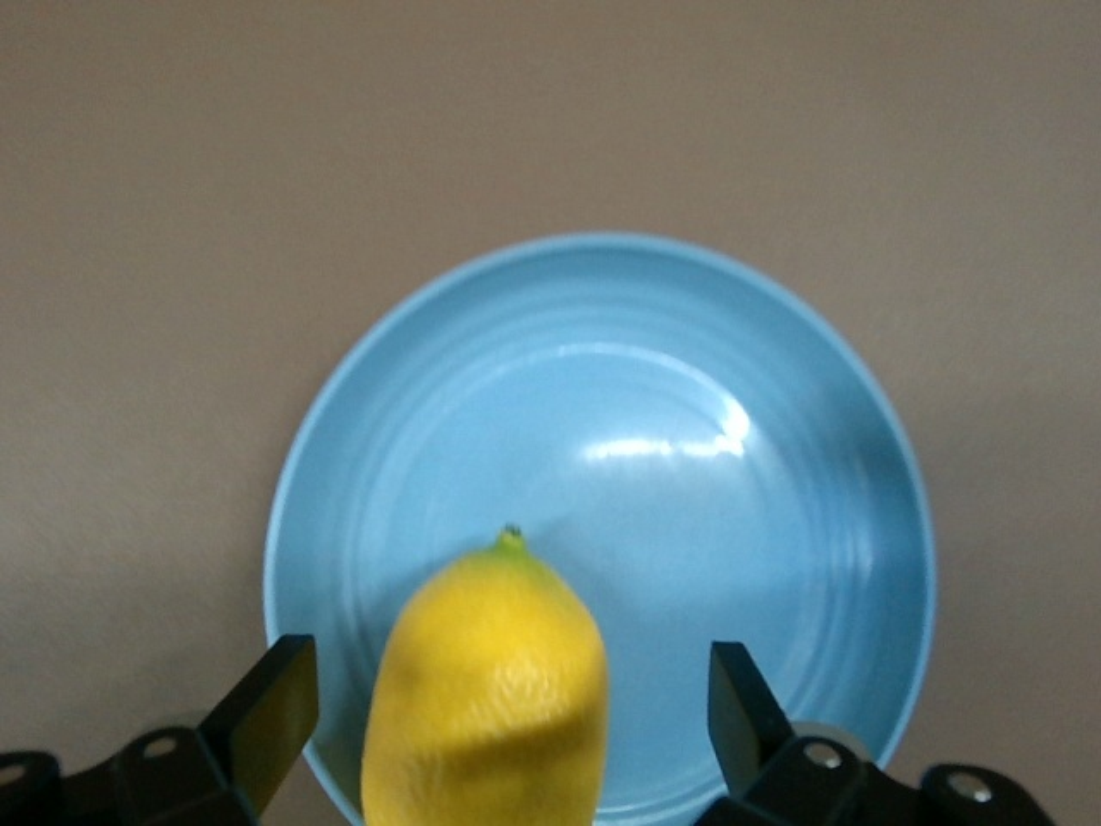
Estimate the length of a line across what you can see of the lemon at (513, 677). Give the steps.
Real size ≈ 5.6 cm
Edges: (377, 677), (608, 677)
Size in the image = 608 - 377 = 231 px
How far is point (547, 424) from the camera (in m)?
0.213
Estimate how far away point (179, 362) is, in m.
0.203
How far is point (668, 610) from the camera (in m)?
0.211
